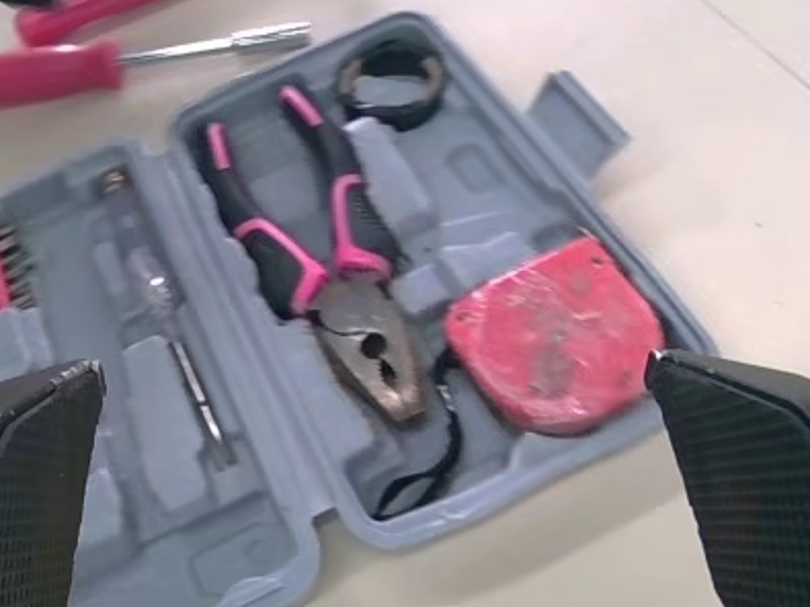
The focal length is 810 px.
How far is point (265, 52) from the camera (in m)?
0.372
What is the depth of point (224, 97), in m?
0.325
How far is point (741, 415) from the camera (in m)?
0.082
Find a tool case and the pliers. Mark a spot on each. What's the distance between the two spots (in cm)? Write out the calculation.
Tool case: pixel (197, 554), depth ≈ 24.5 cm
Pliers: pixel (357, 320), depth ≈ 25.7 cm
Offset in the image plane ≈ 8.6 cm
Depth offset = 25.7 - 24.5 = 1.2 cm
Straight-line distance = √(offset in the image plane² + depth offset²) = √(8.6² + 1.2²) = 8.7 cm
